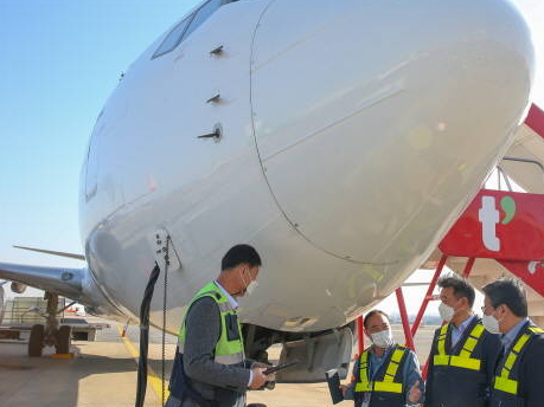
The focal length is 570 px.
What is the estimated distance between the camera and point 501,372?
2621 mm

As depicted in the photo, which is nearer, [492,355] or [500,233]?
[492,355]

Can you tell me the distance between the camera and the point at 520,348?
8.40 ft

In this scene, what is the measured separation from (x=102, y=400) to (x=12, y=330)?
15.1 metres

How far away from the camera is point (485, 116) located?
2.51 meters

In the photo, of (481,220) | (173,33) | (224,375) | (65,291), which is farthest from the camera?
(65,291)

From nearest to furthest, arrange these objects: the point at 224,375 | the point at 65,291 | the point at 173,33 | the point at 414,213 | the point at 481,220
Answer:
the point at 224,375
the point at 414,213
the point at 173,33
the point at 481,220
the point at 65,291

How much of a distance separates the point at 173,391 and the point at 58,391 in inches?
263

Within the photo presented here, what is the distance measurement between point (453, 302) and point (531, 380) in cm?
72

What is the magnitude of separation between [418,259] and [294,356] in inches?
56.2

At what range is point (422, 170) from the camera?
8.35 ft

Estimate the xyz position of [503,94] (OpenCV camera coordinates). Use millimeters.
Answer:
(1040, -493, 2528)

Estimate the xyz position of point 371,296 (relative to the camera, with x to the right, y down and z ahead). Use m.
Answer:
(0.57, 0.54, 3.27)

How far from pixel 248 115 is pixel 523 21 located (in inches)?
55.3

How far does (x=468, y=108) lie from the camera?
2.46 metres

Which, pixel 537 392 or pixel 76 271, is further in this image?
pixel 76 271

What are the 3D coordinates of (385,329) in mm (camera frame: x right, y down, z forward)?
(646, 716, 3215)

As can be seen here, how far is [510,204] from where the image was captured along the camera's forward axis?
5420 millimetres

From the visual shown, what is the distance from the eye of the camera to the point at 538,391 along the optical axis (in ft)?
7.88

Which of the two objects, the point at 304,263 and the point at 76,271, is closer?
the point at 304,263

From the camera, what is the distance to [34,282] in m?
11.1

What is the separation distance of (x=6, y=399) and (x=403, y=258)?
6232 millimetres

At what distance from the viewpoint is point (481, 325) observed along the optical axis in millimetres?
2934
